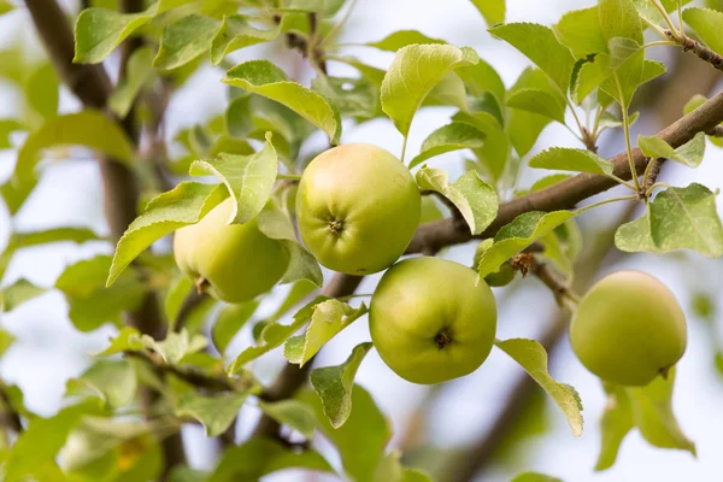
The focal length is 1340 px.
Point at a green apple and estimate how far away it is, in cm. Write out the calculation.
Pixel: (357, 209)
Edge pixels: (353, 143), (360, 274)
Size in the image = √((360 − 353)² + (274 − 143)²) = 131 px
True size ≈ 5.9 cm
Depth = focal length × true size / size in the image = 1340 × 5.9 / 131 = 60.4 cm
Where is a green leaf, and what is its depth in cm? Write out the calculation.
Pixel: (74, 135)
Edge pixels: (18, 153), (122, 130)
Size in the image = √((122 − 18)² + (153 − 130)²) = 107 px
True size ≈ 7.3 cm
Depth = focal length × true size / size in the image = 1340 × 7.3 / 107 = 91.4 cm
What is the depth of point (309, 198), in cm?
61.4
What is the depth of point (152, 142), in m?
1.107
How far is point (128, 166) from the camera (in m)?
1.009
